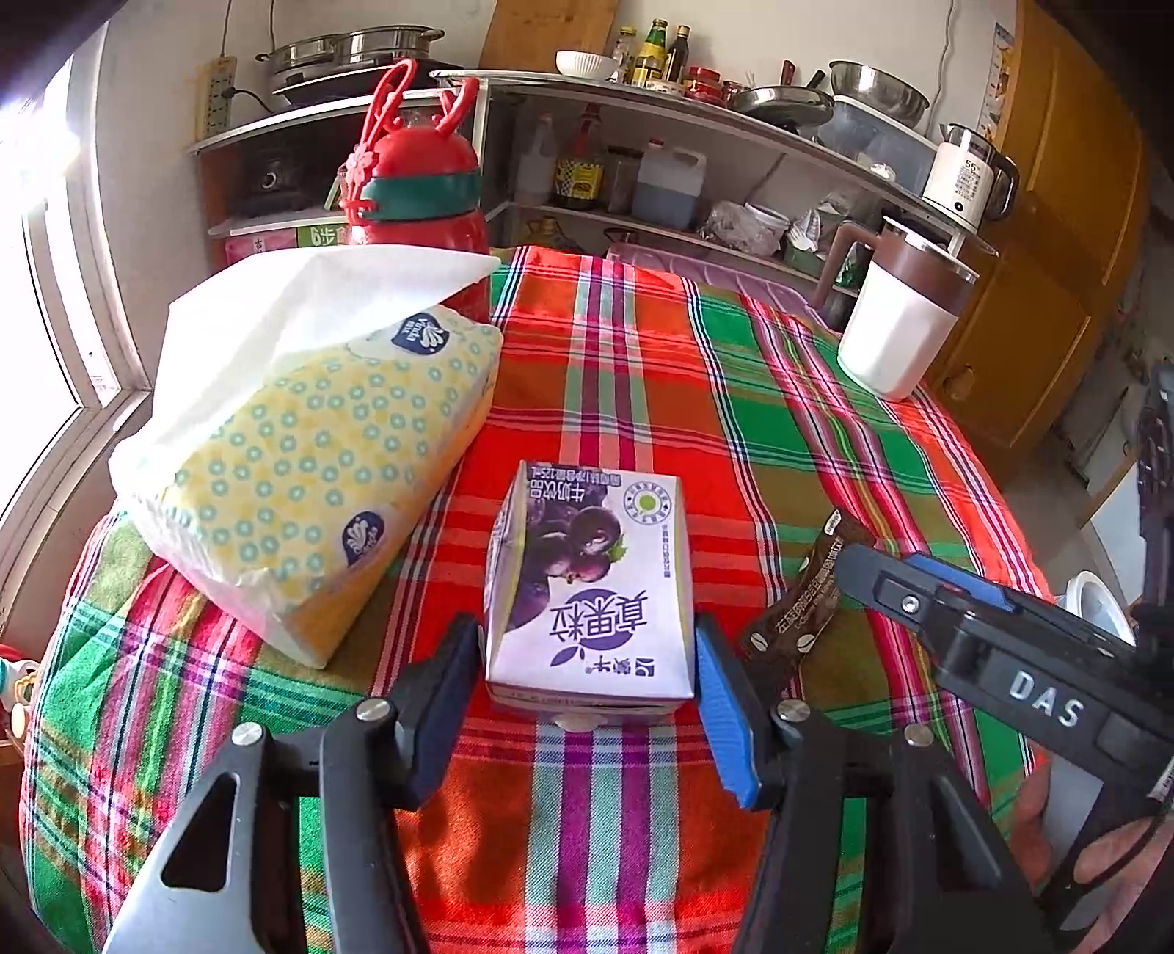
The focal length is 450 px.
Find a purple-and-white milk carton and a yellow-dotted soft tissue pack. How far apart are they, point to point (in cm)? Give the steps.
Purple-and-white milk carton: pixel (588, 584), depth: about 11.2 cm
Yellow-dotted soft tissue pack: pixel (279, 478), depth: about 10.3 cm
Gap in the image plane: about 8.8 cm
Depth gap = 11.2 - 10.3 = 0.9 cm
Straight-line distance = sqrt(gap in the image plane^2 + depth gap^2) = sqrt(8.8^2 + 0.9^2) = 8.8 cm
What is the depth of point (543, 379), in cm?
22.8
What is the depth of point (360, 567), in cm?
11.4
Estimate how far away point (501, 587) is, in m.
0.11
